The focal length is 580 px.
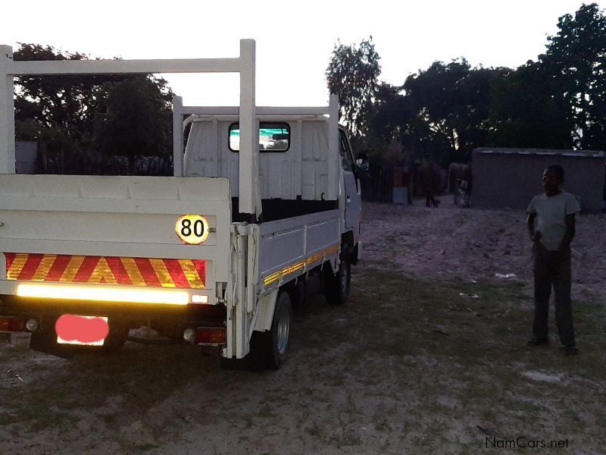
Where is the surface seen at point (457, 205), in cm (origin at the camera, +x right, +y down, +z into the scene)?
(712, -99, 2684)

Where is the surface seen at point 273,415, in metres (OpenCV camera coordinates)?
(-0.21, 1.37, 4.29)

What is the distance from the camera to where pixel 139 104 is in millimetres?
25391

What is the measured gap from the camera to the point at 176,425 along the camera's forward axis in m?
4.06

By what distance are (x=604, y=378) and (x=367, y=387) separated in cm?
214

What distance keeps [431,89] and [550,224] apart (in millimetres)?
49960

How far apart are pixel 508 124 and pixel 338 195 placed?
30.3 meters

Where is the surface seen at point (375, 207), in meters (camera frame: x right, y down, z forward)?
(3.08, -0.85, 24.88)

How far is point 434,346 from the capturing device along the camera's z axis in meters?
6.10

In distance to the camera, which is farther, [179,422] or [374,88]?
[374,88]

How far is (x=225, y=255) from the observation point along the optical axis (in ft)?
13.0

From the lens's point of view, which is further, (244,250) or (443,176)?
(443,176)

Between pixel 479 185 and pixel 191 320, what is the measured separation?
902 inches

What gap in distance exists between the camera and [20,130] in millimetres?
26656

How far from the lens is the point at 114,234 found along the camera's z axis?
412 centimetres

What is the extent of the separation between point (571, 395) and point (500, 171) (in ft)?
70.7

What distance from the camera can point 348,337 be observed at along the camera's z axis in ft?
21.2

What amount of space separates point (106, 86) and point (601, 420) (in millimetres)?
28861

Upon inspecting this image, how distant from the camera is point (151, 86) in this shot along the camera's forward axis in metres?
26.6

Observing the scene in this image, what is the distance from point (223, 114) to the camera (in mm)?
7555

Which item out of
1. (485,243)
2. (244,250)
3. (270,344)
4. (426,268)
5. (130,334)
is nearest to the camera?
(244,250)

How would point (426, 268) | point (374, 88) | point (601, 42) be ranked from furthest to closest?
1. point (374, 88)
2. point (601, 42)
3. point (426, 268)
